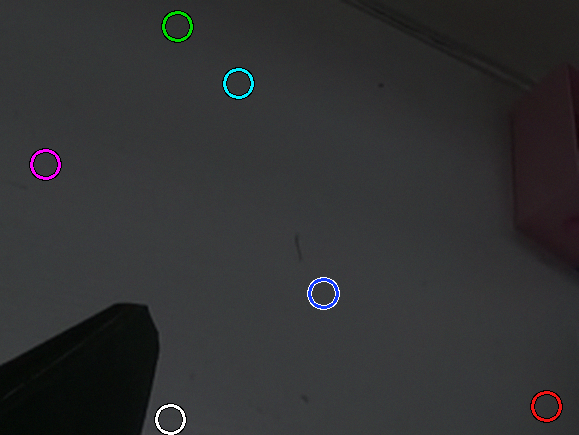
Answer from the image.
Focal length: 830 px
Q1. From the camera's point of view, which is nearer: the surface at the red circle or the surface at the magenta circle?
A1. surface at the magenta circle

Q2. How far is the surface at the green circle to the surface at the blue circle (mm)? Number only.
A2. 198

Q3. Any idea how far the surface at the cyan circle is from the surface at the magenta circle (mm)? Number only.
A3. 163

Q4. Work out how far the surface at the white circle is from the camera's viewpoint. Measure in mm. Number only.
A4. 385

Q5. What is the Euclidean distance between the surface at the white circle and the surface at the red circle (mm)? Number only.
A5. 290

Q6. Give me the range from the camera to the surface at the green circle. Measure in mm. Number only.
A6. 546

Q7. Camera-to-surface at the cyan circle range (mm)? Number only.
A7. 549

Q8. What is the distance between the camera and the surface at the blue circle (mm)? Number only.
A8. 488

